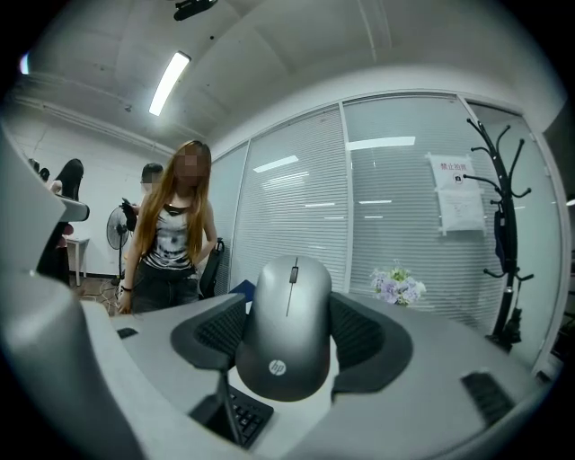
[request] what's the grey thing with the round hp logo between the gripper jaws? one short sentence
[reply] It's a computer mouse.
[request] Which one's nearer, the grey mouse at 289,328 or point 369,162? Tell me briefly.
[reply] The grey mouse at 289,328 is nearer.
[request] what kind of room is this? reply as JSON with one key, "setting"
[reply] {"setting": "office"}
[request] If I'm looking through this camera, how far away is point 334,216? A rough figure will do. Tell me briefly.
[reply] It's about 821 mm away.
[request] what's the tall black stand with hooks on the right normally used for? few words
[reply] hanging coats and bags
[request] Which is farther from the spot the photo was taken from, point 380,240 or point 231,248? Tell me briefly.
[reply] Point 231,248 lies farther out.
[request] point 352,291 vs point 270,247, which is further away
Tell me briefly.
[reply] Point 270,247, I'd say.
